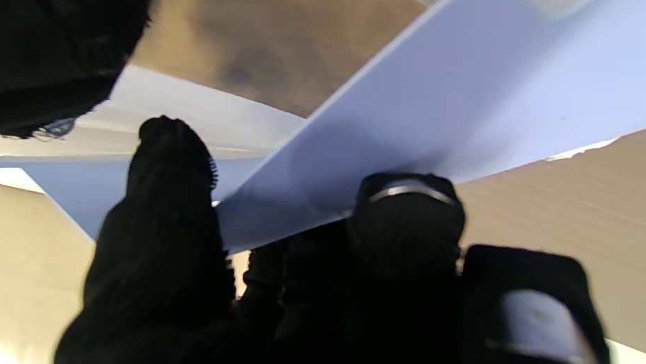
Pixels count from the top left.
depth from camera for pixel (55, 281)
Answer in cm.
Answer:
45.3 cm
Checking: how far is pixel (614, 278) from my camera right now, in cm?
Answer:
39.1 cm
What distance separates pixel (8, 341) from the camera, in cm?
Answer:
41.2 cm
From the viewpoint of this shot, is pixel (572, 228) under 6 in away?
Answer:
no
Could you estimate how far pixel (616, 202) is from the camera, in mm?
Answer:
306 mm
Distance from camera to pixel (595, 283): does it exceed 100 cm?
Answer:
no
